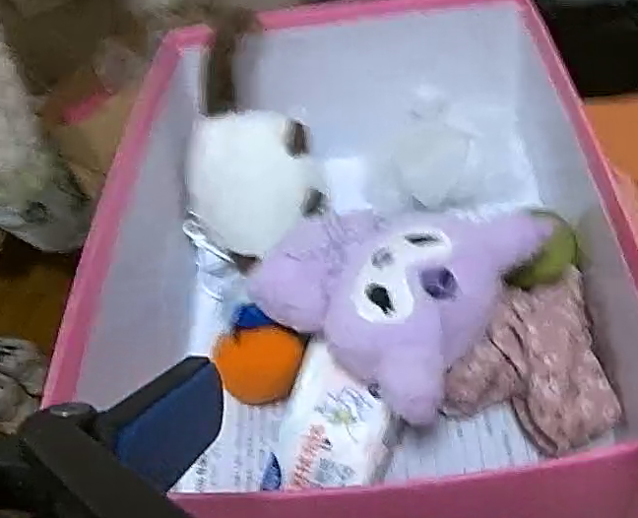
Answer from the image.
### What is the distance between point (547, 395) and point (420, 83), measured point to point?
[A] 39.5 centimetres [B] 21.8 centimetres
B

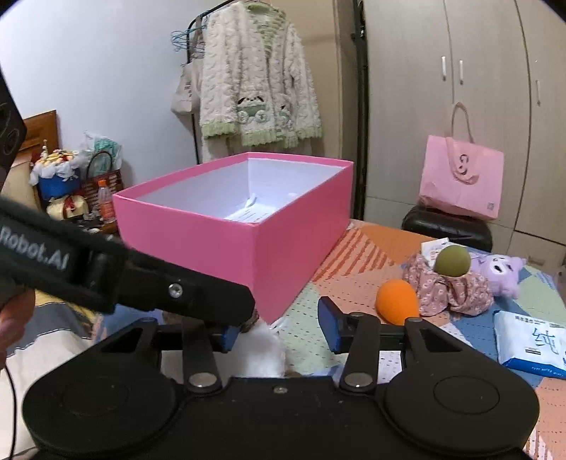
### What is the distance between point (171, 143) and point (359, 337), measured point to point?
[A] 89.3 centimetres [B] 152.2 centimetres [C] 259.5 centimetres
B

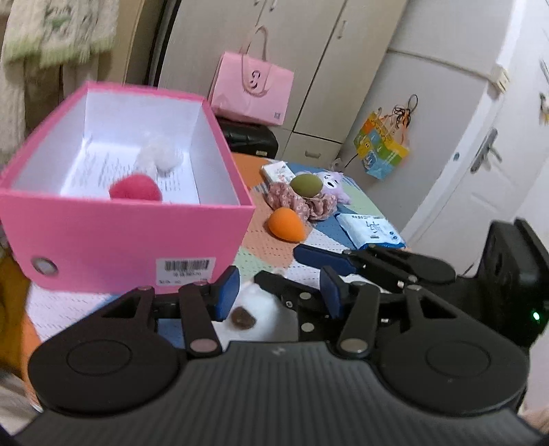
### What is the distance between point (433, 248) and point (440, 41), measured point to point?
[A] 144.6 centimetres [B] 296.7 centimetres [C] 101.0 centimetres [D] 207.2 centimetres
C

